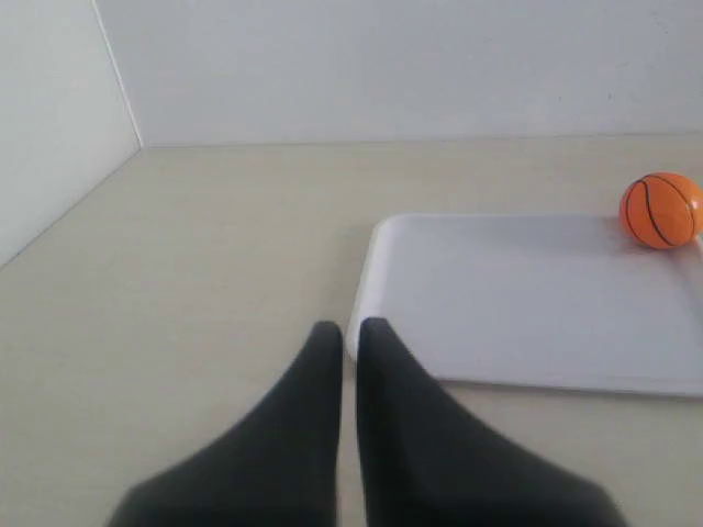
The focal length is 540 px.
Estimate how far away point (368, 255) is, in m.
0.46
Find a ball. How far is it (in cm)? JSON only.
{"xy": [662, 203], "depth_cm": 40.5}
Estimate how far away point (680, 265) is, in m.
0.41
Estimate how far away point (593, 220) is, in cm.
47.3
